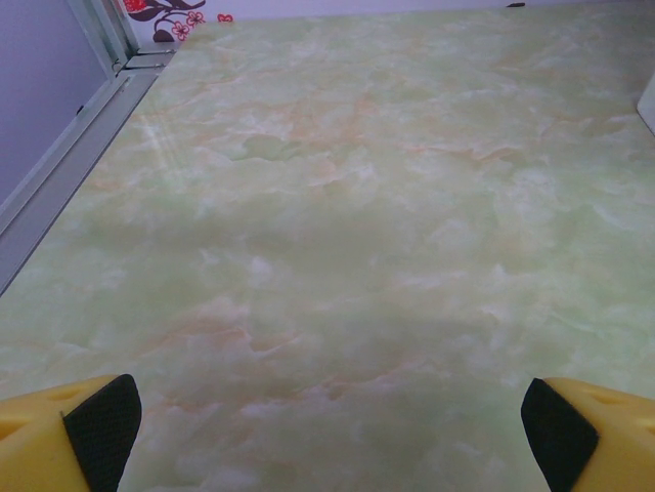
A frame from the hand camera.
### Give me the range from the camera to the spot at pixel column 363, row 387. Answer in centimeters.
15.9 cm

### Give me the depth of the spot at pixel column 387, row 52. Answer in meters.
0.337 m

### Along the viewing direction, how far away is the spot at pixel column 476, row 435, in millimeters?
145 mm

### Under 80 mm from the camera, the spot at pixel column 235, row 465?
No

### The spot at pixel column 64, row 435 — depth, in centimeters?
6.9 cm

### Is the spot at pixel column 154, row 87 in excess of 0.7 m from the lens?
No

